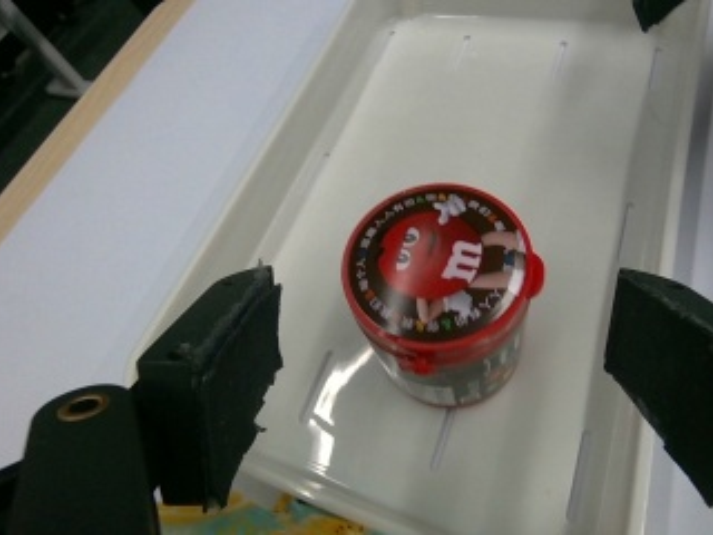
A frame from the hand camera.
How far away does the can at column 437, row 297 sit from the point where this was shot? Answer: 15.2 cm.
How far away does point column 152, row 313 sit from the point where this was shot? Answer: 28.8 cm.
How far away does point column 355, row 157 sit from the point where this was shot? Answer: 29.8 cm.
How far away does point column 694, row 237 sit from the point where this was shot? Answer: 21.7 cm.
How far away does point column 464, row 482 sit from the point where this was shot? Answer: 19.4 cm.
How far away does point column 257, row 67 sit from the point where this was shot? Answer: 37.8 cm.
